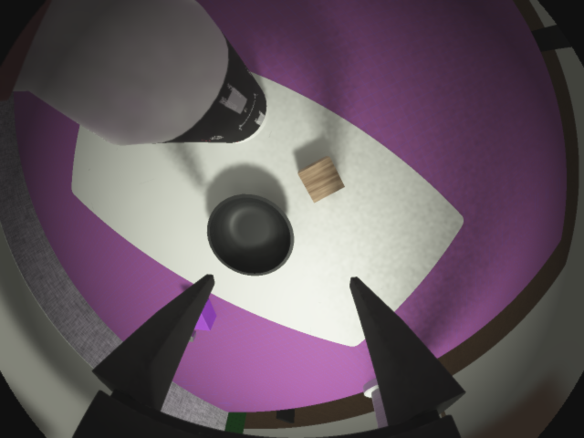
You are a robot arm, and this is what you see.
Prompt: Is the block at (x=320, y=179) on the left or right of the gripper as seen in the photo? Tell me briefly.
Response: Looks like right.

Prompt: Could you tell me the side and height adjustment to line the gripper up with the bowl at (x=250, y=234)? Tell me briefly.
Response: Adjust 34mm to the left and 13mm up.

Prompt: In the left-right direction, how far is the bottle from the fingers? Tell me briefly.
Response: Probably 27mm to the left.

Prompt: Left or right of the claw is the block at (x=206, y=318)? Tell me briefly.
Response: It's left for the block at (x=206, y=318).

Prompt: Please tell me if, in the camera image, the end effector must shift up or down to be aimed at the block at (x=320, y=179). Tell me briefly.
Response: Camera frame says up.

